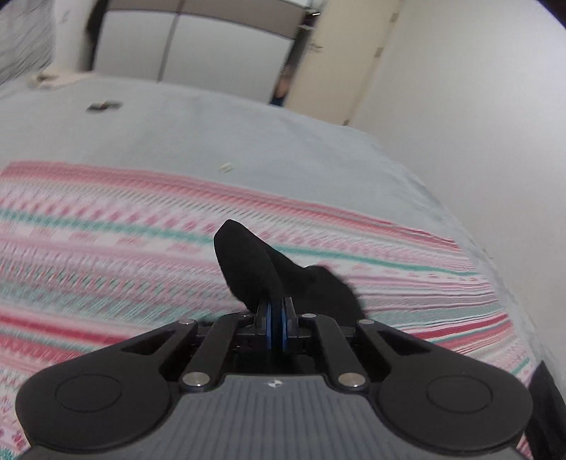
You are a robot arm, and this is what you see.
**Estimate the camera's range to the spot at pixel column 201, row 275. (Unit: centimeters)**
The spot at pixel column 201, row 275 sits about 29cm away.

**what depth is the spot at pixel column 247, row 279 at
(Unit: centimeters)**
Depth: 15cm.

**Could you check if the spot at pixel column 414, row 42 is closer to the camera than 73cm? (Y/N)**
N

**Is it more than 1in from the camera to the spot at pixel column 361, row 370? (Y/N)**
Y

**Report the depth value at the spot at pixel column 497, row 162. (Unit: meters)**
About 1.04m from the camera.

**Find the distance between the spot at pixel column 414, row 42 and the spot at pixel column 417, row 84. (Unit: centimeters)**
Somewhere around 45cm.

